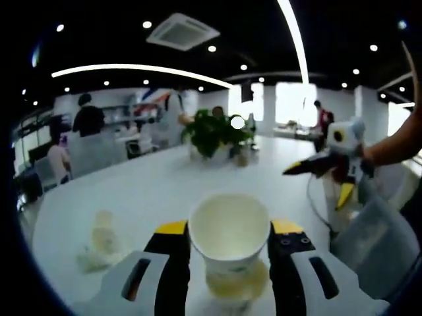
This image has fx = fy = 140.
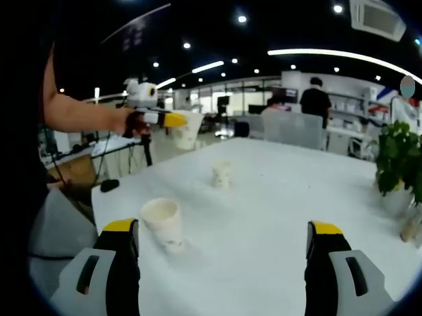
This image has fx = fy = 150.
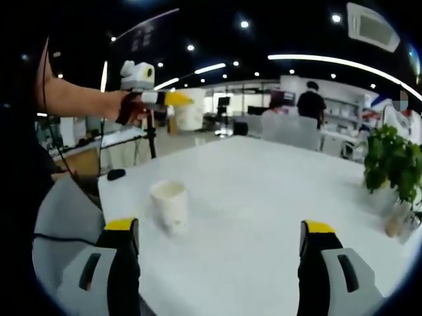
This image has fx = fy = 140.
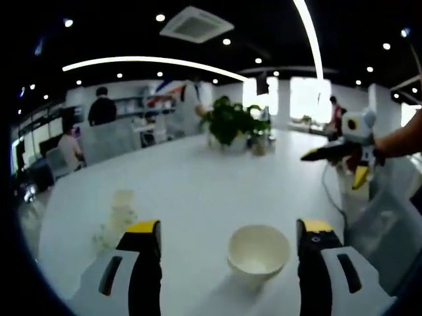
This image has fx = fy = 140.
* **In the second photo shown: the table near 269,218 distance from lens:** 32.7 cm.
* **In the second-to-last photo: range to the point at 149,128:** 78.0 cm.
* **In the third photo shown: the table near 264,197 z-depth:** 40.2 cm.
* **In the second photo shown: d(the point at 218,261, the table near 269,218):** 17.5 cm.
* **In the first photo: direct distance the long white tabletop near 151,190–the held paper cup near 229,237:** 49.3 cm.
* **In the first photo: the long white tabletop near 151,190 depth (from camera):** 48.4 cm.
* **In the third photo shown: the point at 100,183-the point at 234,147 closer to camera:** The point at 100,183.
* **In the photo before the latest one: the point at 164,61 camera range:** 336.9 cm.
